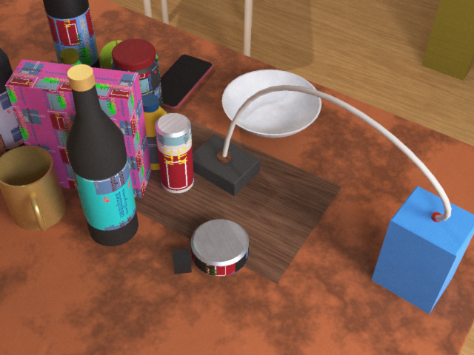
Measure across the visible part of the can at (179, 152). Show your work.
Real size ≈ 5.1 cm
Edge pixels: (159, 154), (192, 152)
Size in the image = √((192 − 159)² + (154 − 152)²) = 33 px
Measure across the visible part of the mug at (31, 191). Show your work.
Real size ≈ 13.5 cm
Edge pixels: (18, 147), (43, 231)
Size in the image = √((43 − 18)² + (231 − 147)²) = 88 px
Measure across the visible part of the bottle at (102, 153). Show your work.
Real size ≈ 7.3 cm
Edge pixels: (70, 162), (125, 148)
Size in the image = √((125 − 70)² + (162 − 148)²) = 57 px
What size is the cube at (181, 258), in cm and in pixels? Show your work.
Real size ≈ 3.4 cm
Edge pixels: (180, 249), (183, 273)
Size in the image = √((183 − 180)² + (273 − 249)²) = 24 px
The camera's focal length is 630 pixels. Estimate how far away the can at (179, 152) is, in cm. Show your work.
Depth = focal length × real size / size in the image = 630 × 5.1 / 33 = 97.4 cm
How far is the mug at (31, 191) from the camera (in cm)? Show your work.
Depth = focal length × real size / size in the image = 630 × 13.5 / 88 = 96.6 cm
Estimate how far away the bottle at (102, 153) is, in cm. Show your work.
Depth = focal length × real size / size in the image = 630 × 7.3 / 57 = 80.7 cm
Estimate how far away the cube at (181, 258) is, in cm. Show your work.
Depth = focal length × real size / size in the image = 630 × 3.4 / 24 = 89.2 cm
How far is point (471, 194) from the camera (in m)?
1.026
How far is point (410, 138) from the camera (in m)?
1.111
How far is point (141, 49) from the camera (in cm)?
102.9
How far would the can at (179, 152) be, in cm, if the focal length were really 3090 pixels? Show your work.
Depth = focal length × real size / size in the image = 3090 × 5.1 / 33 = 477.5 cm
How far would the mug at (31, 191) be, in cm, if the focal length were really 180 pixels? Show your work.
Depth = focal length × real size / size in the image = 180 × 13.5 / 88 = 27.6 cm
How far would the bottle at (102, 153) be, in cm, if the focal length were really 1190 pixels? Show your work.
Depth = focal length × real size / size in the image = 1190 × 7.3 / 57 = 152.4 cm
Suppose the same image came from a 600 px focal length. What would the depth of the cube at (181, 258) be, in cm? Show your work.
Depth = focal length × real size / size in the image = 600 × 3.4 / 24 = 85.0 cm
